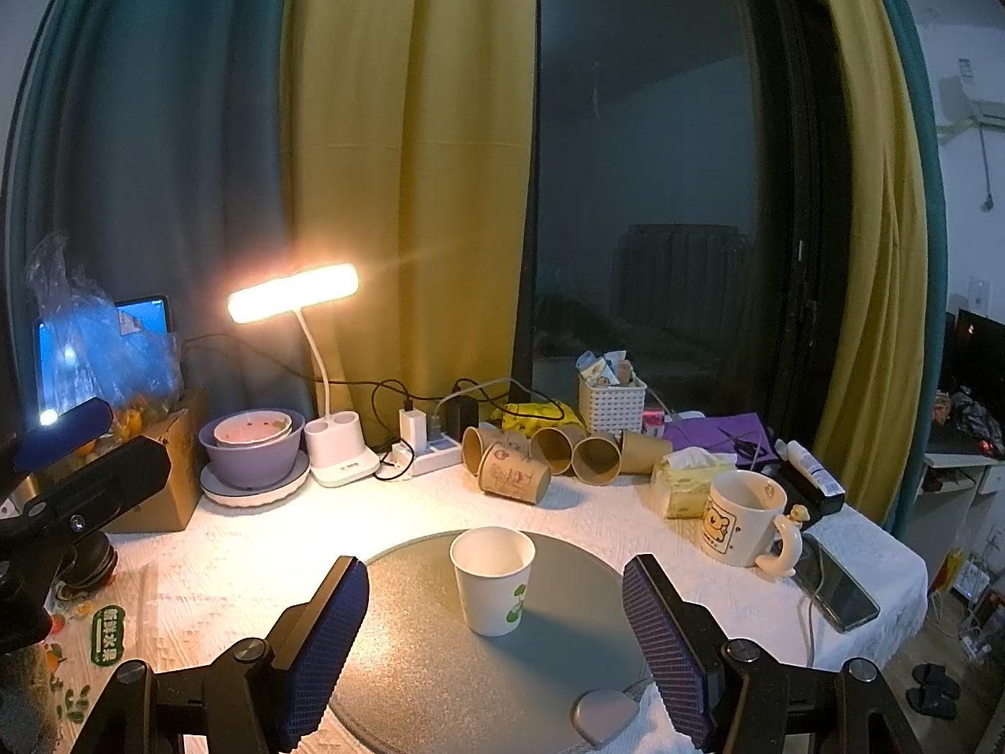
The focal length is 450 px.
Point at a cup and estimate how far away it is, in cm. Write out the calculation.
Position in the image: (491, 557)
Opposite edges: (455, 573), (525, 588)
Size in pixels = √((525 - 455)² + (588 - 573)²) = 72 px
Actual size ≈ 5.9 cm
Distance from the camera = focal length × actual size / size in pixels = 450 × 5.9 / 72 = 36.9 cm
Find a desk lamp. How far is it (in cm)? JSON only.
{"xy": [338, 453], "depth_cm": 65.4}
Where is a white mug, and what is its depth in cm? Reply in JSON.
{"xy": [744, 516], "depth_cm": 42.8}
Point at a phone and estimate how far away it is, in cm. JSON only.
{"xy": [847, 607], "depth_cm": 34.7}
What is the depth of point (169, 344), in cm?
49.7
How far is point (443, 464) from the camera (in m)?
0.689
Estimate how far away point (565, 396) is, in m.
0.852
